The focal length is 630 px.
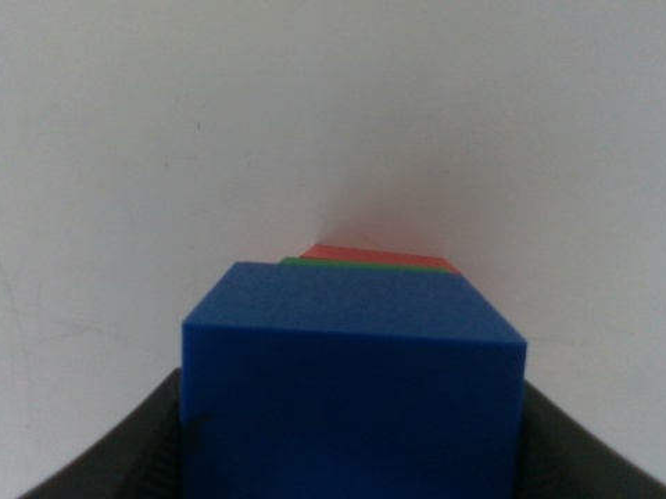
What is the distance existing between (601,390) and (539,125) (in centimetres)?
9.8

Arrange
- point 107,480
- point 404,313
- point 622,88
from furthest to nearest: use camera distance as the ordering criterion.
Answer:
point 622,88, point 404,313, point 107,480

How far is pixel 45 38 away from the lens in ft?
0.755

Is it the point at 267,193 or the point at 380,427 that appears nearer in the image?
the point at 380,427

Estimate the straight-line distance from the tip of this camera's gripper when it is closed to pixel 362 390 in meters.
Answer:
0.026

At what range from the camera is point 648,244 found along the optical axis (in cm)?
22.8

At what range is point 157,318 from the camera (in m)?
0.239

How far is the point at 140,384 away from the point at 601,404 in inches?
6.78

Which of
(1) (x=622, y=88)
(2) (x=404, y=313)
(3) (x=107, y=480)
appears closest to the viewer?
(3) (x=107, y=480)

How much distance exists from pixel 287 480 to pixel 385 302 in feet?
0.115

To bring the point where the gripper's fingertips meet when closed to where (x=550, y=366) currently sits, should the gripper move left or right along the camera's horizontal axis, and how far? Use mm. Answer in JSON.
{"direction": "right", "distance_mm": 78}

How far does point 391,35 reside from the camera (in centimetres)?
22.6

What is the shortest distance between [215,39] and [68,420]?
0.515ft

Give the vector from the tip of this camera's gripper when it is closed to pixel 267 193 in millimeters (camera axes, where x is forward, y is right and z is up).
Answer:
(114, -26, 52)

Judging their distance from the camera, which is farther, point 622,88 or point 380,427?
point 622,88

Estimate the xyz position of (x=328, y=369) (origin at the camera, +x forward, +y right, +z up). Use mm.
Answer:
(94, -1, -18)

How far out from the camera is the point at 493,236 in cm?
23.0

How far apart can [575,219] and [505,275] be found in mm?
31

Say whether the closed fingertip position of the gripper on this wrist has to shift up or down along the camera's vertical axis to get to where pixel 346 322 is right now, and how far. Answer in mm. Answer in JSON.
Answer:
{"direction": "up", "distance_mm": 20}

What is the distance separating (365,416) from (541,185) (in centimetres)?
15.7

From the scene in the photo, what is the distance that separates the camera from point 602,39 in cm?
22.3

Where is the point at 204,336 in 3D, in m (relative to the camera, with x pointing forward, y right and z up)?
(0.094, -0.019, -0.013)

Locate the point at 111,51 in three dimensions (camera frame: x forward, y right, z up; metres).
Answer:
(0.230, -0.082, 0.073)

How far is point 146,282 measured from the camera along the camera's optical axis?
23.8cm

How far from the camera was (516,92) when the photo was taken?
225 millimetres

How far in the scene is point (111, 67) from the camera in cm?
23.1

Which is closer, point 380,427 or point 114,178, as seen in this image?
point 380,427
